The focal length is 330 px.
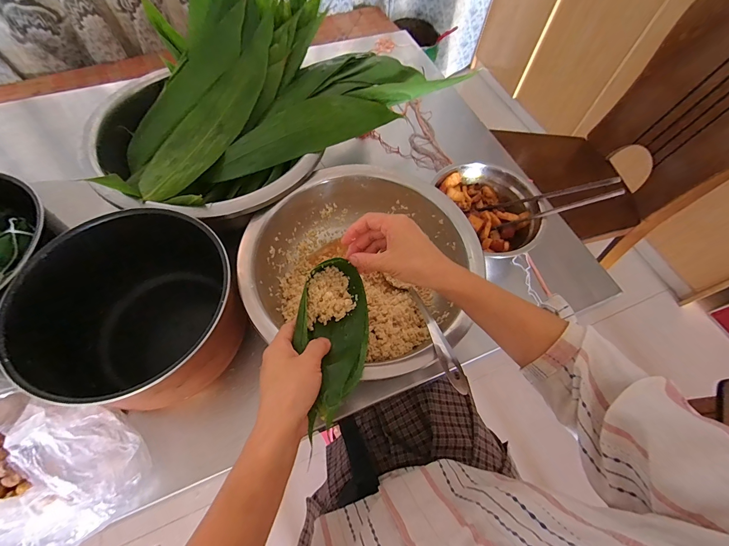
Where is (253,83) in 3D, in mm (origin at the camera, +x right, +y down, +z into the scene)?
(-188, -320, 566)

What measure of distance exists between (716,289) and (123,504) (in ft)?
5.496

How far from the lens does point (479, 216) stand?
56.2 centimetres

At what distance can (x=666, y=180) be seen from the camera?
914 mm

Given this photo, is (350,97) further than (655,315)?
No

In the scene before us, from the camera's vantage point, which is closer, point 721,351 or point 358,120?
point 358,120

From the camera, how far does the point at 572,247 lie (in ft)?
1.954

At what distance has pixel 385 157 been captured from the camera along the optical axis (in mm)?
697

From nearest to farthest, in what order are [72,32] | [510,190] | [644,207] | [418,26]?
[510,190]
[644,207]
[72,32]
[418,26]

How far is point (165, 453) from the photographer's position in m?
0.431

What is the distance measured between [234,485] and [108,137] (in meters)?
0.555

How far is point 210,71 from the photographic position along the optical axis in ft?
1.940

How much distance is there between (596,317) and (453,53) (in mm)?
1433

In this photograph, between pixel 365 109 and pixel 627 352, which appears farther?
pixel 627 352

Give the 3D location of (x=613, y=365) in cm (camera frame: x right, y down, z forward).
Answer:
(22.3, 8.3, 29.9)

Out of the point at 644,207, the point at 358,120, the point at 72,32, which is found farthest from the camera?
the point at 72,32

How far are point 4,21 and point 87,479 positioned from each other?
1.399m

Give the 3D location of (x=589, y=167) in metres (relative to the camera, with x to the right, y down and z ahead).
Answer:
(0.704, -0.330, 1.046)

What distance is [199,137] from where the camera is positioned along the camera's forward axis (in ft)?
1.738

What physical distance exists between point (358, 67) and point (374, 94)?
0.048m

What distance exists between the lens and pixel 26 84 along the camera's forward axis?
1123 mm

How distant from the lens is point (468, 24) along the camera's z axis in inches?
63.44

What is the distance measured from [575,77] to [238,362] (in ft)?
5.446
